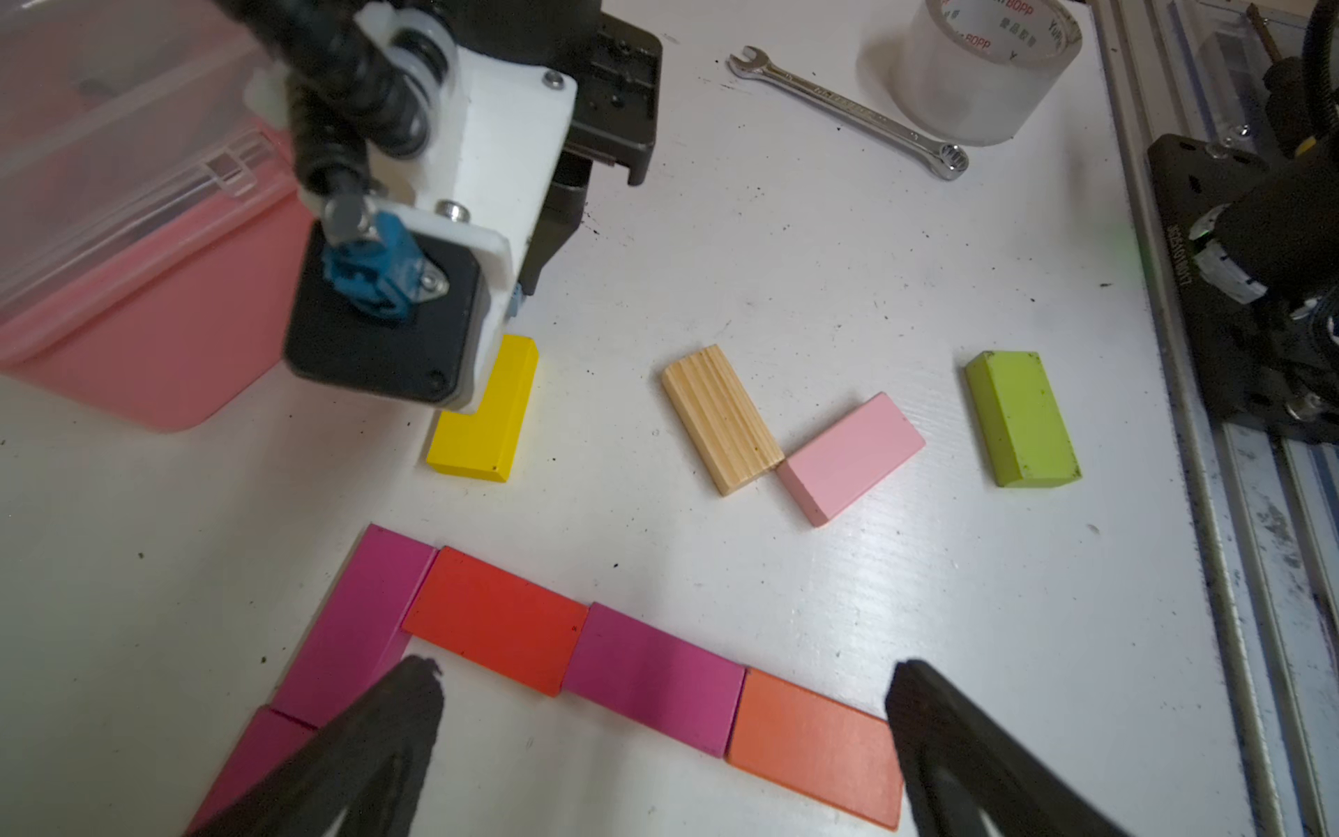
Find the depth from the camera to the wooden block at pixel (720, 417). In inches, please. 7.9
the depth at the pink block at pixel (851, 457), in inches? 7.8
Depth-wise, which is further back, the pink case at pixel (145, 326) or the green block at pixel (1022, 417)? green block
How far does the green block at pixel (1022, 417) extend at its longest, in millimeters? 61
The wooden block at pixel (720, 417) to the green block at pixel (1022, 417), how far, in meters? 0.139
